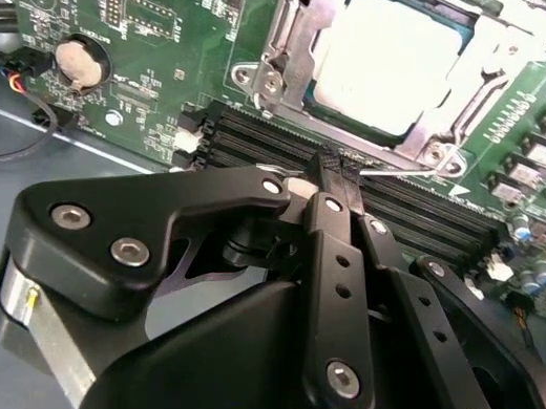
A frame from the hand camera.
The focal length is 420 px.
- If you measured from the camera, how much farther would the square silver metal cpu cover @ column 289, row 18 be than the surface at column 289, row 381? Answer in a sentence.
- Taking the surface at column 289, row 381 as the reference, the square silver metal cpu cover @ column 289, row 18 is farther away by 7.7 cm.
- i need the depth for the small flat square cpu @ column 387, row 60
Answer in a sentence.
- The camera sees the small flat square cpu @ column 387, row 60 at a depth of 14.0 cm.
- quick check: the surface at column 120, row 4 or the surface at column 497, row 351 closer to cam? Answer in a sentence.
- Of the surface at column 120, row 4 and the surface at column 497, row 351, the shallower in depth is the surface at column 497, row 351.
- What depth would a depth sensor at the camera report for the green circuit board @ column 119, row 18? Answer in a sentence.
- The camera is separated from the green circuit board @ column 119, row 18 by 16.4 cm.
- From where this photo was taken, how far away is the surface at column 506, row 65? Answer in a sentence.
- Looking through the camera, the surface at column 506, row 65 is about 13.4 cm away.
